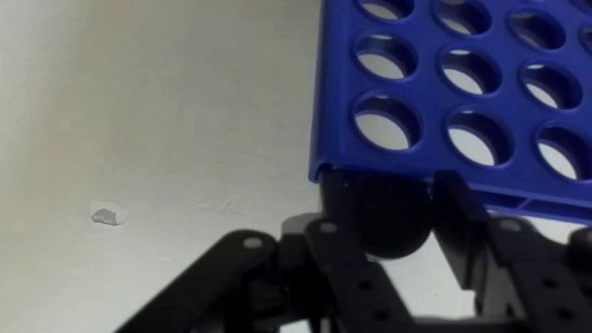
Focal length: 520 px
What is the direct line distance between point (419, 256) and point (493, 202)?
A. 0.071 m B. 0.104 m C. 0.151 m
C
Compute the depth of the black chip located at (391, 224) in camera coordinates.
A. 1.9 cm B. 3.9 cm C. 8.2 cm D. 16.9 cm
D
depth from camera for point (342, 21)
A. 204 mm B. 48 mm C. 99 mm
A
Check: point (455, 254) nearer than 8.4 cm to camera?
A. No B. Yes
A
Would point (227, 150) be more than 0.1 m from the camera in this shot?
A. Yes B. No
A
